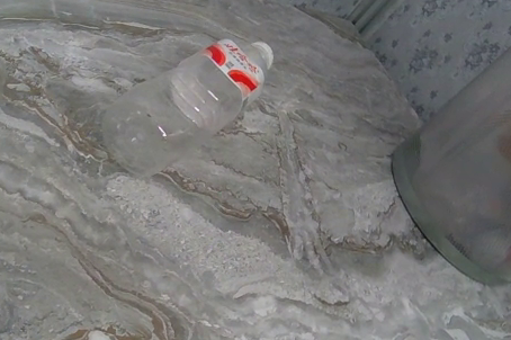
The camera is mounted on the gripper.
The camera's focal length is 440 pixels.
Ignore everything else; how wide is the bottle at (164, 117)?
around 5.6 centimeters

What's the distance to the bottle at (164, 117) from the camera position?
around 30.1 centimeters

